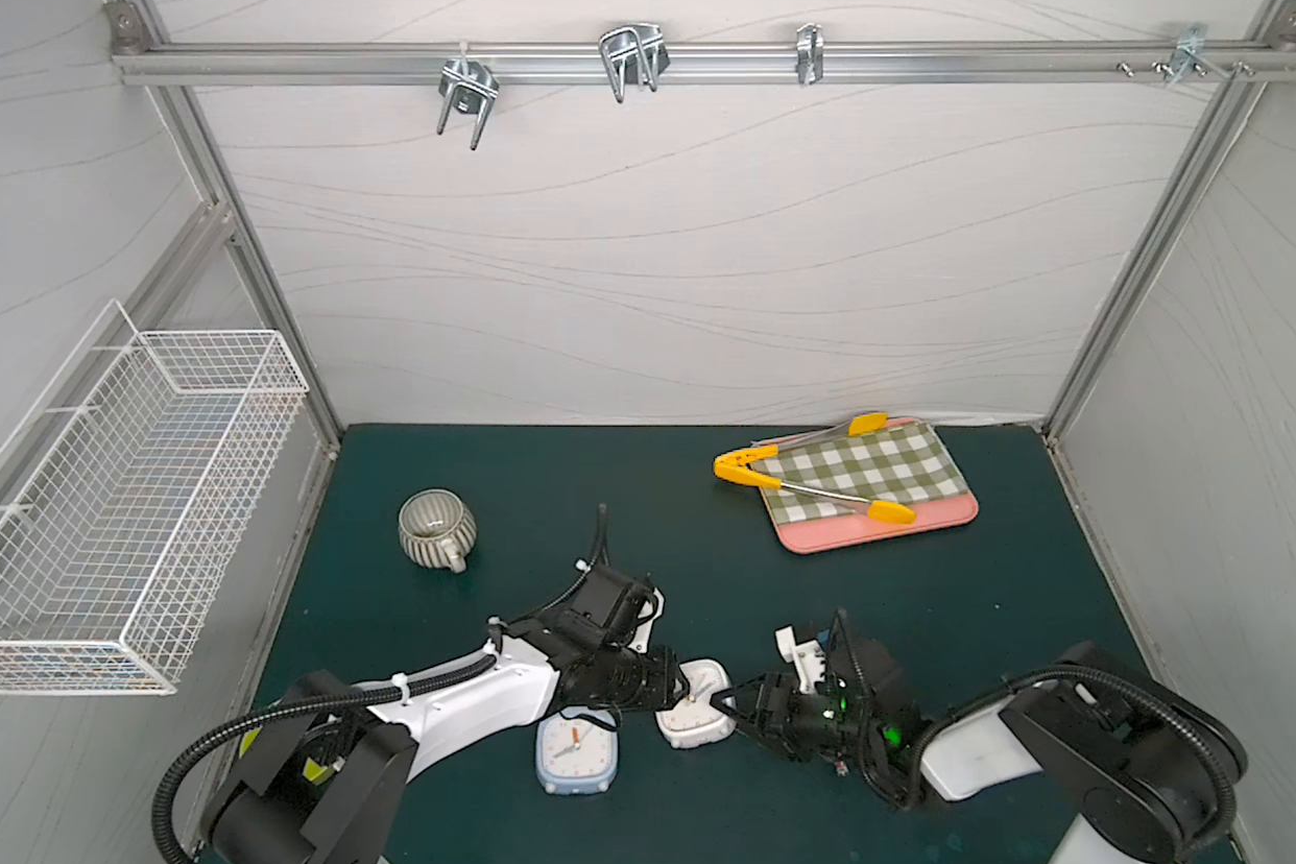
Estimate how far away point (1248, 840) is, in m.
0.888
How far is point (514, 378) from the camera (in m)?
1.183
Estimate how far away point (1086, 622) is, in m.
1.033
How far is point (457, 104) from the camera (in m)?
0.823
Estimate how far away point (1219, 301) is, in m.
0.925
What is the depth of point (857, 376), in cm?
119.3
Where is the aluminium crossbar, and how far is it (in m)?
(648, 57), 0.757 m
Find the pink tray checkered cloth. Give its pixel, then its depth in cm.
(836, 488), 115.4 cm
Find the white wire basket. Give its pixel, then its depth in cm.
(97, 542), 69.6 cm
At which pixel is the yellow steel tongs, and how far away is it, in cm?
(732, 465), 115.1 cm
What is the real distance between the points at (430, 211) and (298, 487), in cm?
48.4
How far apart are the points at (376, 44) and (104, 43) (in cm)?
26.3
